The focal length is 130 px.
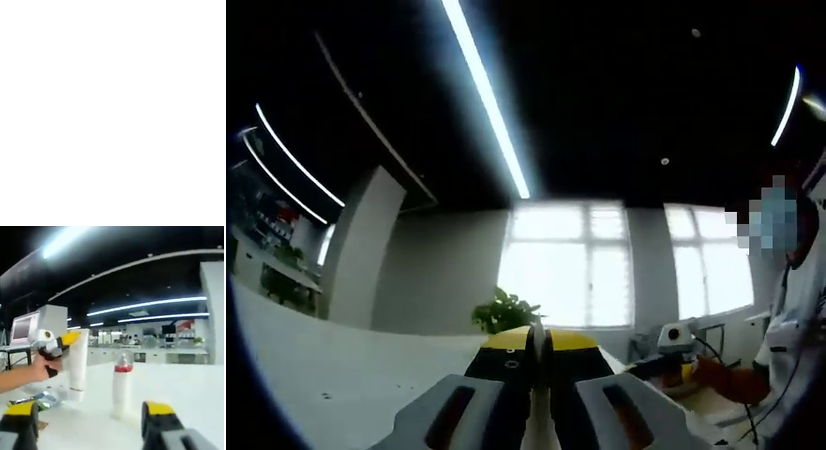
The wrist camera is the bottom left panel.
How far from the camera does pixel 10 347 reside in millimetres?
562

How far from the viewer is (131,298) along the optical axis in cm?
461.8

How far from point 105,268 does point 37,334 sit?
9.705ft

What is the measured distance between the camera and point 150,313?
5.314m

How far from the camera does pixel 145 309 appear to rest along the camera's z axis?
5.319 m

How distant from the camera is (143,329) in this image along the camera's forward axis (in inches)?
218.82

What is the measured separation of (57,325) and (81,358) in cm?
511.9

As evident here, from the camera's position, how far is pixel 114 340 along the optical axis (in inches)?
224.99

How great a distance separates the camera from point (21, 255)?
1.757 metres

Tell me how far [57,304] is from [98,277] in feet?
8.687

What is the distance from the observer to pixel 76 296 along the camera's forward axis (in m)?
4.451

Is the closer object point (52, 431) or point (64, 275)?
point (52, 431)

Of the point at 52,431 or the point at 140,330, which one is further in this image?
the point at 140,330

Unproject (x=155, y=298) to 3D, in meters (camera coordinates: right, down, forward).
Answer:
(1.604, -1.431, 4.478)

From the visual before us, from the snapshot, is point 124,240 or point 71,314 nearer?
point 124,240

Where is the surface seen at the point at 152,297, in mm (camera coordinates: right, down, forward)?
(1485, -1447, 4403)

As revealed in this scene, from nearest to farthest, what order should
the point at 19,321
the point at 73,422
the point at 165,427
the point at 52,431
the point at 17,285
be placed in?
the point at 165,427
the point at 52,431
the point at 73,422
the point at 17,285
the point at 19,321

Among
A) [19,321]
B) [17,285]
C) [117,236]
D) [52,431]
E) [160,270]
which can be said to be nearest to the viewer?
[52,431]

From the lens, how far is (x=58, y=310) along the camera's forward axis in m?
5.033

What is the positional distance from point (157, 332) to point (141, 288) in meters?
2.174

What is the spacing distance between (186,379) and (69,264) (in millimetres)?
3022

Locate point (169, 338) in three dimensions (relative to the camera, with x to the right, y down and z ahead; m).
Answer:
(2.316, -0.030, 4.977)

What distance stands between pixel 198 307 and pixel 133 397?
17.729 feet
